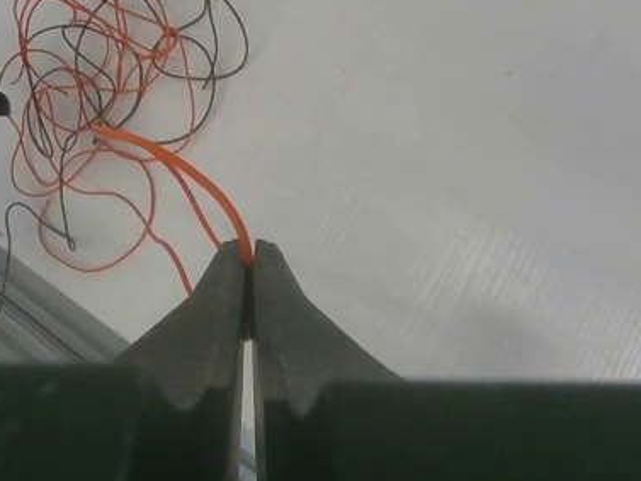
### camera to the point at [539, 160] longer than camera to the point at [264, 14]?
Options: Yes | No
No

